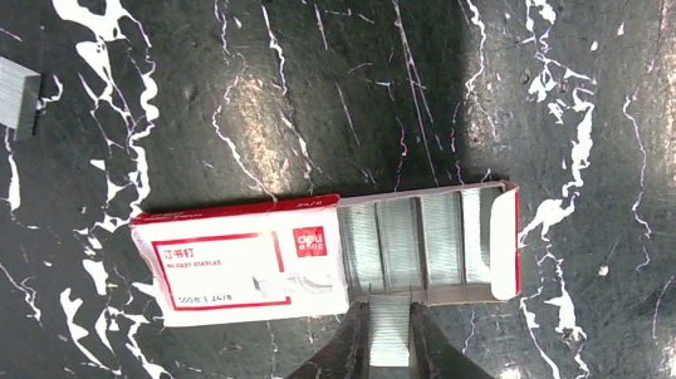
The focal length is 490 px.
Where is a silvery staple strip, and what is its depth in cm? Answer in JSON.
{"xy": [15, 84], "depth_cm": 15.0}
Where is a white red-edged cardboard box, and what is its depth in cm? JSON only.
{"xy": [256, 260], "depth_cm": 16.1}
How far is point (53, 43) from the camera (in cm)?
14.5
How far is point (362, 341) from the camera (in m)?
0.112
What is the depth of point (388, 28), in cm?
14.2
